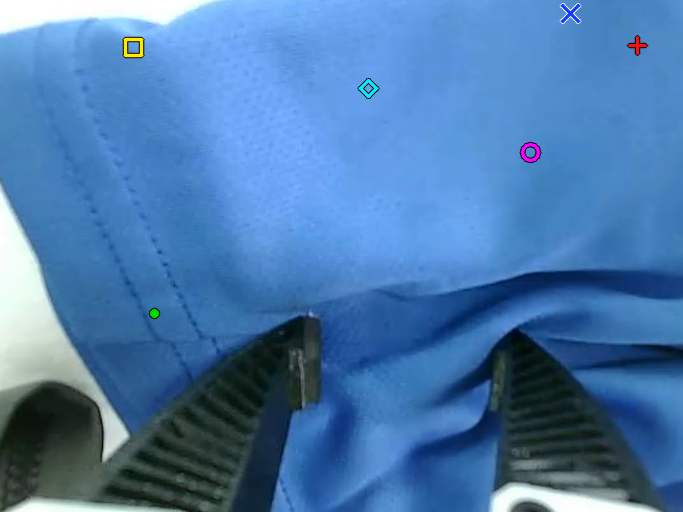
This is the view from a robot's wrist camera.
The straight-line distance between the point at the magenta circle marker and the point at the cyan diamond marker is 3 cm.
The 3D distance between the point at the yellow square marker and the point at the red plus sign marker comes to 8 cm.
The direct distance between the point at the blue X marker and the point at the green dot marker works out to 9 cm.
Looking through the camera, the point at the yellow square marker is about 9 cm away.
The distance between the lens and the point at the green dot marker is 10 cm.
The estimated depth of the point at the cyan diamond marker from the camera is 9 cm.
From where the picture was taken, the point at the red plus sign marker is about 10 cm away.
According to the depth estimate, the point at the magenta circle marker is 10 cm from the camera.
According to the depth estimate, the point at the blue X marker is 9 cm from the camera.
